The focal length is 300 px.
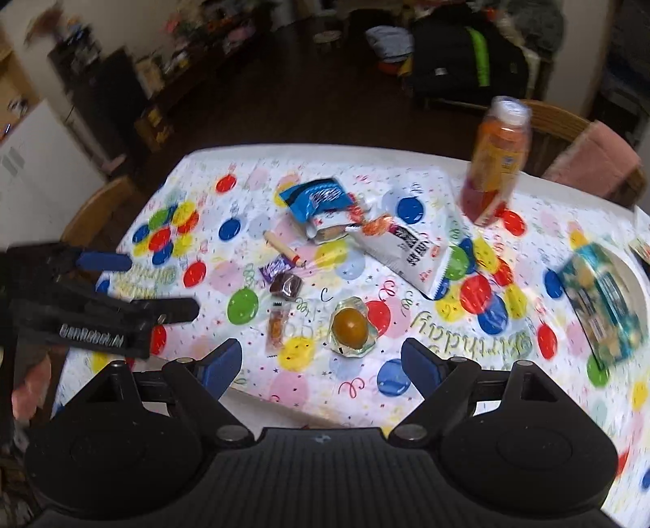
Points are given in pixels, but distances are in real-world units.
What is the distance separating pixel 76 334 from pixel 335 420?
26.8 centimetres

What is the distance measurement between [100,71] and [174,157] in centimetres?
91.7

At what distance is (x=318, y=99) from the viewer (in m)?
1.922

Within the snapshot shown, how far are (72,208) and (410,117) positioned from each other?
2262 mm

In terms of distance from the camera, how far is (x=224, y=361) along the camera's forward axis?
10.6 cm

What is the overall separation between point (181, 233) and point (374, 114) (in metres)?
1.655

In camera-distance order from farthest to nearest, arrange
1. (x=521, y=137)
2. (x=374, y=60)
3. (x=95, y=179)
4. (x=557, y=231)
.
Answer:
(x=374, y=60)
(x=95, y=179)
(x=557, y=231)
(x=521, y=137)

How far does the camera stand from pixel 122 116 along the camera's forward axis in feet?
5.429

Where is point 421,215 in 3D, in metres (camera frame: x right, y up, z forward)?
(0.144, 0.080, 0.418)

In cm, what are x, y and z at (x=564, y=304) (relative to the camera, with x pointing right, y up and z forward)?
(33.1, -4.5, 31.4)

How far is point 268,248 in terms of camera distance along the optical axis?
1.415ft

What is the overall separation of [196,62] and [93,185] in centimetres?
157.6

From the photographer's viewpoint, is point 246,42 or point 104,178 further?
point 246,42

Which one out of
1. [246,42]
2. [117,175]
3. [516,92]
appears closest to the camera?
[516,92]

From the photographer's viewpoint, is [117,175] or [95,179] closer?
[95,179]

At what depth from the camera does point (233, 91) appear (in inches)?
88.38

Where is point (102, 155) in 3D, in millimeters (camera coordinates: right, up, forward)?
(-1787, 947, 1882)

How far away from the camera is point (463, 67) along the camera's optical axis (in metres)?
1.253

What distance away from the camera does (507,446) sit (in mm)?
45

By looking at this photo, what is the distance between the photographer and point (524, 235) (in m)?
0.374

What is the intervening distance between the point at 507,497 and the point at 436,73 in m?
1.840

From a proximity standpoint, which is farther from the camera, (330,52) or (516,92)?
(330,52)

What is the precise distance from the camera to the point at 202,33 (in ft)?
7.346
